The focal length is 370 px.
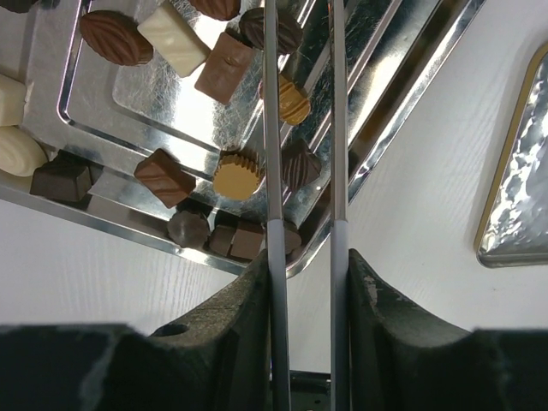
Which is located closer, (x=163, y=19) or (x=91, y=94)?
(x=163, y=19)

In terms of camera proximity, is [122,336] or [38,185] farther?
[38,185]

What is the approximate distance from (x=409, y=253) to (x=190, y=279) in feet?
0.605

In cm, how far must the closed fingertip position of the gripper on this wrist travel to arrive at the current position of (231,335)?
7.6

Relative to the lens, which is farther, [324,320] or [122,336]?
[324,320]

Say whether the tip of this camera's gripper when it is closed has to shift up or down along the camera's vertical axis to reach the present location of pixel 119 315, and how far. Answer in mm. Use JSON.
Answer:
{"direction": "down", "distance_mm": 76}

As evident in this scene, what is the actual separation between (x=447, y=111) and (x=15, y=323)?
15.20 inches

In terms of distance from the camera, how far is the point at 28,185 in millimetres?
257

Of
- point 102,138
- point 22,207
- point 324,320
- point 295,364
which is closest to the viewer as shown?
point 102,138

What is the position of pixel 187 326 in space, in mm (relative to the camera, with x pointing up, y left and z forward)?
(-24, 17, 76)

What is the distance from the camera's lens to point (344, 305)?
0.111 metres

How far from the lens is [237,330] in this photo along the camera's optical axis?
0.082 meters

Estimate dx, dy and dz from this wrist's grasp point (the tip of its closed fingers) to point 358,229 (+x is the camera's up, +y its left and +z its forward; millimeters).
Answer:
(0, -53, 142)

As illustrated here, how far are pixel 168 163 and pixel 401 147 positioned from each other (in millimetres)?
159

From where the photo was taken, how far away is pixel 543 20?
0.209 meters

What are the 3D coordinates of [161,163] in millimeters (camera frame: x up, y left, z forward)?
(27, 71, 245)

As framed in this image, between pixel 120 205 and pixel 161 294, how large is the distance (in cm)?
9.1

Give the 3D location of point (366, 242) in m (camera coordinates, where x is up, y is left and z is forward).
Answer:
(-0.030, -0.076, 0.296)

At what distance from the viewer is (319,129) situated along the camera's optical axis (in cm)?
24.6

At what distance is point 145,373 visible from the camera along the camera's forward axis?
0.046 m

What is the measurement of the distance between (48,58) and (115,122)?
0.153ft

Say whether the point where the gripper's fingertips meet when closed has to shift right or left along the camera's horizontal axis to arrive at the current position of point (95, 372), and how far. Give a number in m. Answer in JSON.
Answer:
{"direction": "left", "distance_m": 0.032}

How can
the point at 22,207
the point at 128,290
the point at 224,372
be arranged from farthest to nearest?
the point at 128,290
the point at 22,207
the point at 224,372

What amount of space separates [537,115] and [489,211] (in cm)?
7.9

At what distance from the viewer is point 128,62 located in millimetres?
210

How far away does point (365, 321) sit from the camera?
0.295ft

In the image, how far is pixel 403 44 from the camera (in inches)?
8.57
